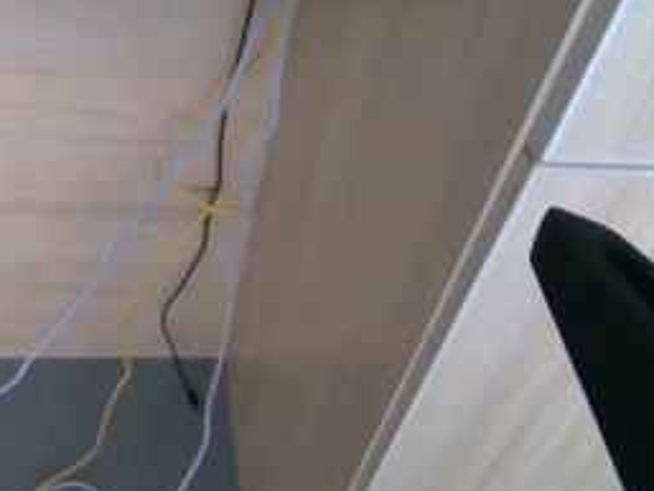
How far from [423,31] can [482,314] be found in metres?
0.186

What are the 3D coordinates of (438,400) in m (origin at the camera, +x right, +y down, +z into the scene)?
(0.072, 0.103, 0.591)

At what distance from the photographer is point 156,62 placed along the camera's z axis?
3.008 ft

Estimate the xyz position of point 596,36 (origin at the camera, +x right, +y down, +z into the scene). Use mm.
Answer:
(113, -90, 402)

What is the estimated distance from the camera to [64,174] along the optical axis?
1002 millimetres

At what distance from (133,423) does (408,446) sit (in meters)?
0.652

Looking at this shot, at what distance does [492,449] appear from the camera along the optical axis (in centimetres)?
64.7

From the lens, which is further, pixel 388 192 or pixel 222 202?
pixel 222 202

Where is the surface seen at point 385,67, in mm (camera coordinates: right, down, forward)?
(40, -128, 642)

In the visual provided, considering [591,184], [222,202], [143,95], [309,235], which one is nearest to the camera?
[591,184]

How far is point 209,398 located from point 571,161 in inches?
34.27

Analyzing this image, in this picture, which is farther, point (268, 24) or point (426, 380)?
point (268, 24)

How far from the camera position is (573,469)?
68.0 centimetres

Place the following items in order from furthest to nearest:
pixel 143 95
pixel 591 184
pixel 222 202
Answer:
pixel 222 202 → pixel 143 95 → pixel 591 184

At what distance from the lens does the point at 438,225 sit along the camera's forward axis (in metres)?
0.549

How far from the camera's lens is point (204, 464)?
116.5 cm

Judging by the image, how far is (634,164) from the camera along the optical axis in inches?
17.95

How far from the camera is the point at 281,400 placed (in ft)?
3.023

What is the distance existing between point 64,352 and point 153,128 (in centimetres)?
43.4

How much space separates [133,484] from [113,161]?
44.3 centimetres

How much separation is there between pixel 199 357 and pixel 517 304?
0.823m

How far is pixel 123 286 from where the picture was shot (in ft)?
3.777
